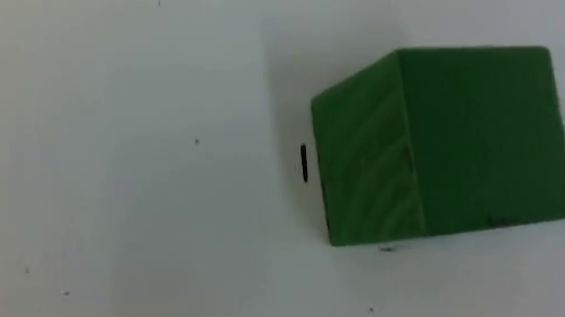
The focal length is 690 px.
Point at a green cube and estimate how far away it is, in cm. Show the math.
Position in the image: (441, 141)
Edge pixels: (427, 48), (452, 233)
Size in pixels = √((452 − 427)² + (233 − 48)²) = 187 px
Actual size ≈ 4.6 cm
Depth = focal length × actual size ÷ size in pixels = 690 × 4.6 ÷ 187 = 17.0 cm
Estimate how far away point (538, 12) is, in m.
0.259
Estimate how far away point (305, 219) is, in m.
0.215
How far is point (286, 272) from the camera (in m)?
0.211
